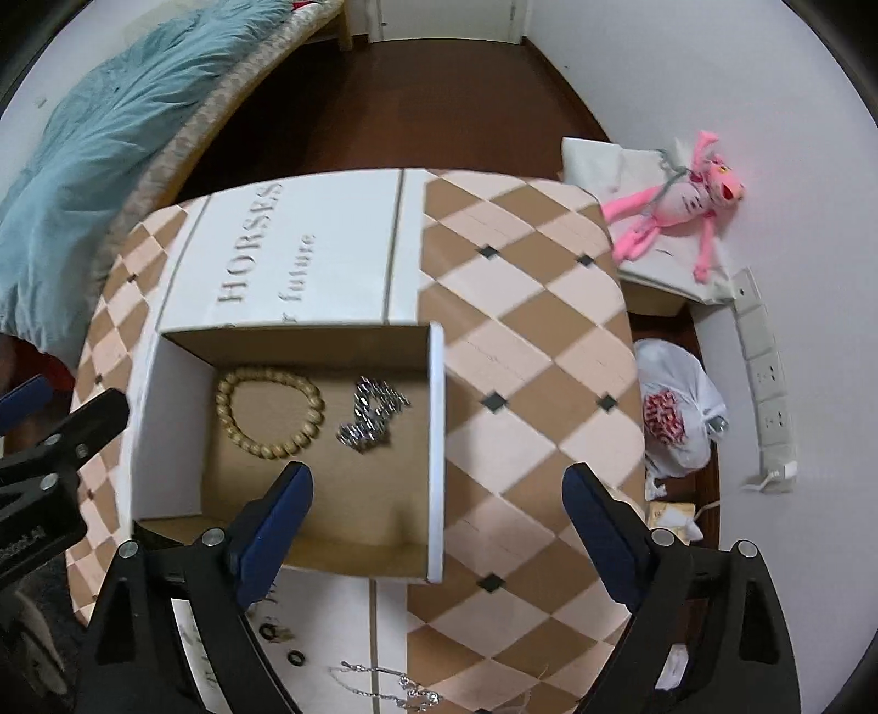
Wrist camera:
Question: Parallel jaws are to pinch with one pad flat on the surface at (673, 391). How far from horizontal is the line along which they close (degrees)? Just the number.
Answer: 50

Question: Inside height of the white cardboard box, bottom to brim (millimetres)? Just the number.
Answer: 69

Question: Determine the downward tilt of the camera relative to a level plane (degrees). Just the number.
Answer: 70

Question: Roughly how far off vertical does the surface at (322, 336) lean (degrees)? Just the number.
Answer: 3

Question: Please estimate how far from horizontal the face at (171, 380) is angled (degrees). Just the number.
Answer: 89

